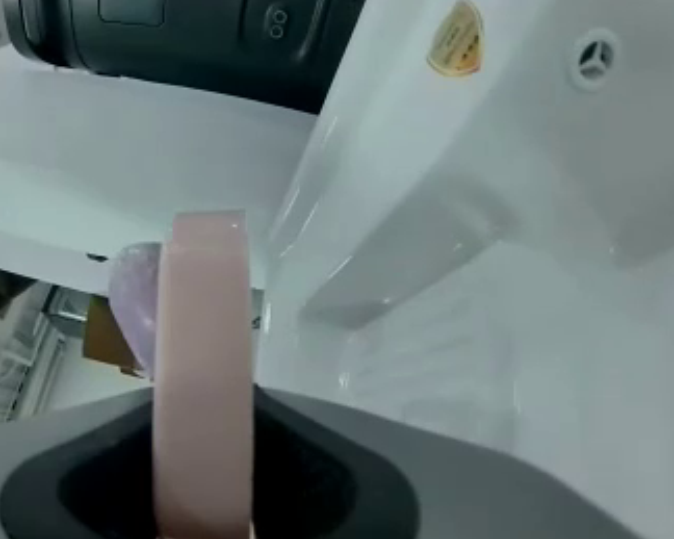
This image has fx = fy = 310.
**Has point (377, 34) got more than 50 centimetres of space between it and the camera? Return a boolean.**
false

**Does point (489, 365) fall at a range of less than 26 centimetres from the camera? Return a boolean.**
true

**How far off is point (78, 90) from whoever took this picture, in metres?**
0.333 metres

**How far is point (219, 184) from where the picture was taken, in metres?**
0.358 metres

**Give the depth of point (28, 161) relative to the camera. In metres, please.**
0.250 metres

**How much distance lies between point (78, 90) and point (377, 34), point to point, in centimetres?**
47.0 centimetres

